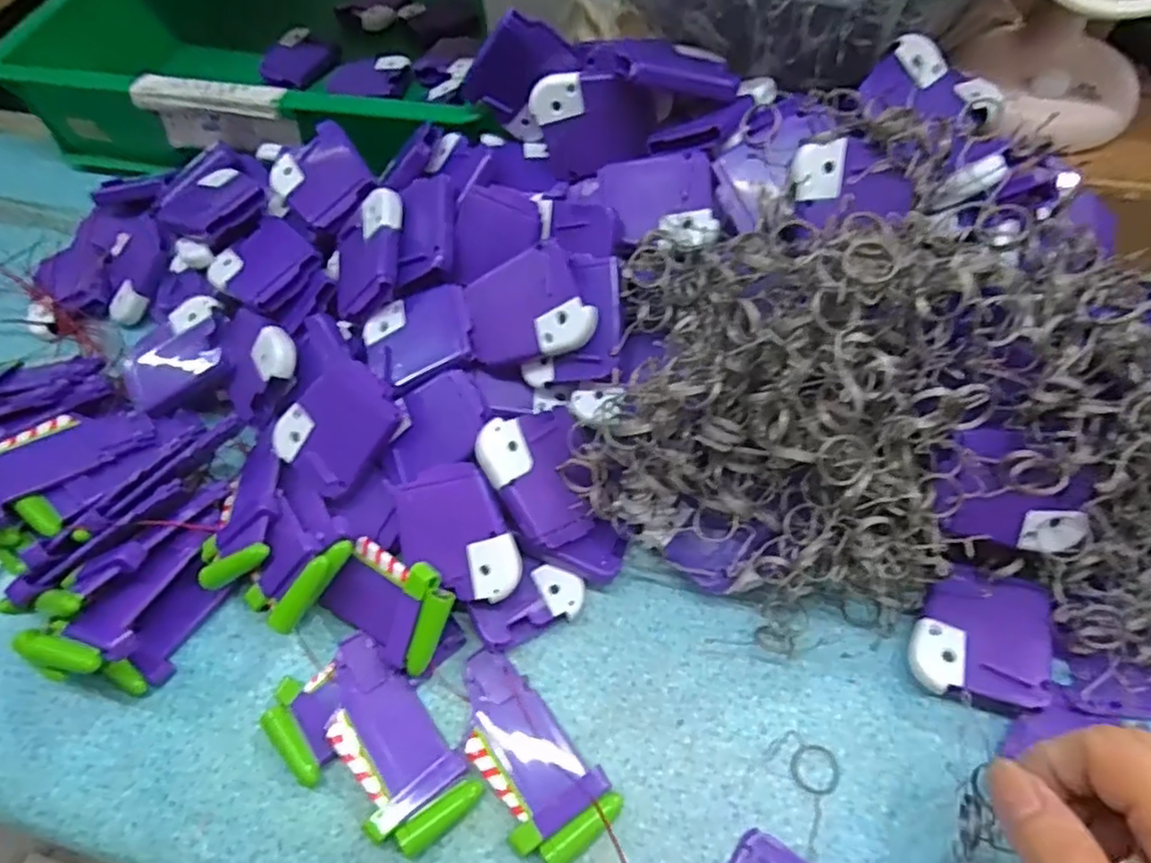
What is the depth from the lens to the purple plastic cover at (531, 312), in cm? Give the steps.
Edge pixels: (471, 345), (577, 286)
True size across the view ≈ 5.7 cm
Size in pixels = √((577 - 471)² + (345 - 286)²) = 121 px
Focal length ≈ 670 px
Distance = focal length × true size / size in pixels = 670 × 5.7 / 121 = 31.6 cm
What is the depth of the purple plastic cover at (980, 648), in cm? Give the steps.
Edge pixels: (909, 640), (1053, 640)
True size across the view ≈ 6.3 cm
Size in pixels = 1053 - 909 = 144 px
Distance = focal length × true size / size in pixels = 670 × 6.3 / 144 = 29.3 cm
